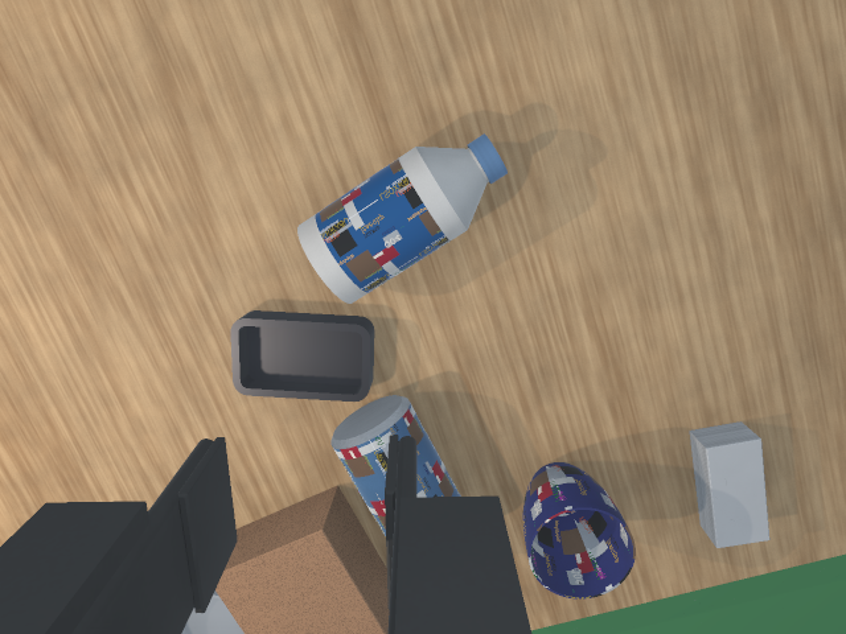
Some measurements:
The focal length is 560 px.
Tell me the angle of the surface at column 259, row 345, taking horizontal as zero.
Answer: ~0°
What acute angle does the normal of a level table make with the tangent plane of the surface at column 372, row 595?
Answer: ~1°
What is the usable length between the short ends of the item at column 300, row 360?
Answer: ~93 mm
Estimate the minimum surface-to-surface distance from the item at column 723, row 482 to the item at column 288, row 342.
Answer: ~255 mm
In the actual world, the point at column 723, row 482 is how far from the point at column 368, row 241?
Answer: ~321 mm
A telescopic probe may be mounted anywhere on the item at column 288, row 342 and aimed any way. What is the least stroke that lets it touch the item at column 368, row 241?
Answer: ~19 mm
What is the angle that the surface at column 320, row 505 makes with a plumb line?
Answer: ~0°
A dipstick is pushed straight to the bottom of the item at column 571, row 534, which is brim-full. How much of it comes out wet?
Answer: ~79 mm
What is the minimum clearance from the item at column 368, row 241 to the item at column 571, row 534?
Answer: ~189 mm
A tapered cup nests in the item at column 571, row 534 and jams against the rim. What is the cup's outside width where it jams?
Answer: ~69 mm
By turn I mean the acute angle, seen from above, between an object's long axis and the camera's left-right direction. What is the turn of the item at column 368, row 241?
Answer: ~33°
